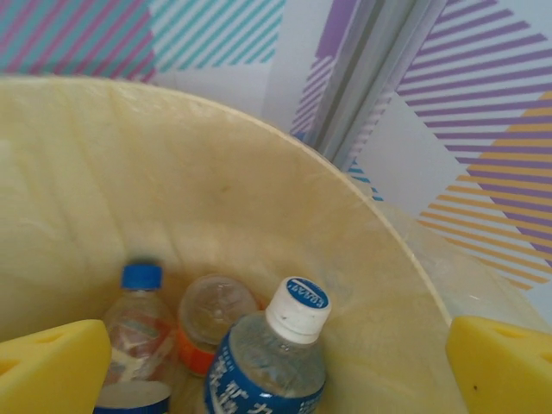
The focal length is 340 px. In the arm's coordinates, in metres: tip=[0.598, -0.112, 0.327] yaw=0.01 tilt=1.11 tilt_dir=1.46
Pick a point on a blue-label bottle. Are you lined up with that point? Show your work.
Blue-label bottle: at (276, 361)
Spot straight below the gripper: (230, 391)
Offset right in the picture ≈ 0.021 m
Offset up in the picture ≈ 0.013 m
Picture right, in the arm's axes = (cos(yaw), sin(yaw)) = (cos(0.01), sin(0.01)) = (1.000, 0.010)
Picture up, in the arm's axes = (-sin(yaw), cos(yaw)) = (-0.010, 1.000)
Move = offset right × picture right + offset up × picture up = 0.021 × (1.000, 0.010) + 0.013 × (-0.010, 1.000) = (0.021, 0.013) m
Target = tip + move = (0.598, -0.112) + (0.021, 0.013) = (0.619, -0.099) m
Length of the move = √(0.021² + 0.013²) = 0.025 m
Lined up (within 0.02 m)? 0.025 ≥ 0.02, so no
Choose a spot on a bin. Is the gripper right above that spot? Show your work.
Bin: at (216, 189)
Spot straight below the gripper: (230, 391)
Offset right in the picture ≈ -0.020 m
Offset up in the picture ≈ 0.098 m
Picture right, in the arm's axes = (cos(yaw), sin(yaw)) = (cos(0.01), sin(0.01)) = (1.000, 0.010)
Picture up, in the arm's axes = (-sin(yaw), cos(yaw)) = (-0.010, 1.000)
Move = offset right × picture right + offset up × picture up = -0.020 × (1.000, 0.010) + 0.098 × (-0.010, 1.000) = (-0.021, 0.098) m
Target = tip + move = (0.598, -0.112) + (-0.021, 0.098) = (0.577, -0.014) m
Length of the move = √((-0.021)² + 0.098²) = 0.100 m
Lined up (within 0.02 m)? 0.100 ≥ 0.02, so no
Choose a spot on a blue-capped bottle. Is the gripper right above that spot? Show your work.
Blue-capped bottle: at (138, 318)
Spot straight below the gripper: (230, 391)
Offset right in the picture ≈ -0.063 m
Offset up in the picture ≈ 0.057 m
Picture right, in the arm's axes = (cos(yaw), sin(yaw)) = (cos(0.01), sin(0.01)) = (1.000, 0.010)
Picture up, in the arm's axes = (-sin(yaw), cos(yaw)) = (-0.010, 1.000)
Move = offset right × picture right + offset up × picture up = -0.063 × (1.000, 0.010) + 0.057 × (-0.010, 1.000) = (-0.064, 0.056) m
Target = tip + move = (0.598, -0.112) + (-0.064, 0.056) = (0.534, -0.056) m
Length of the move = √((-0.064)² + 0.056²) = 0.085 m
Lined up (within 0.02 m)? 0.085 ≥ 0.02, so no
